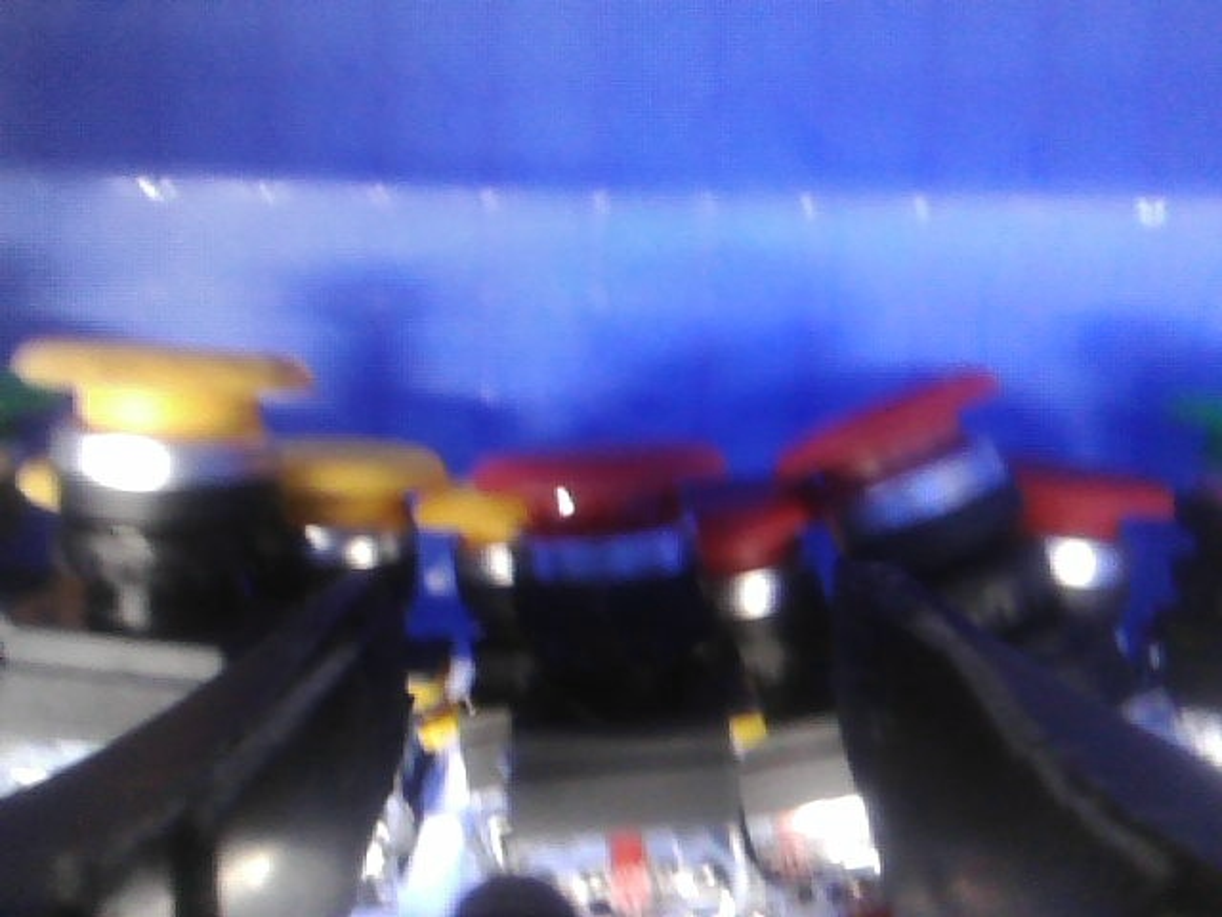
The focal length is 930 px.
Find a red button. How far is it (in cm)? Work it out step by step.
Position in the image: (884, 438)
Edges: (790, 478), (995, 390)
Apparent size = √((995 - 790)² + (478 - 390)²) = 223 px
Real size ≈ 3.5 cm
Distance = focal length · real size / apparent size = 930 · 3.5 / 223 = 14.6 cm
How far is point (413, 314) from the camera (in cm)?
19.2
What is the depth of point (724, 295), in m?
0.191
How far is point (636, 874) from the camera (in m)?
0.136
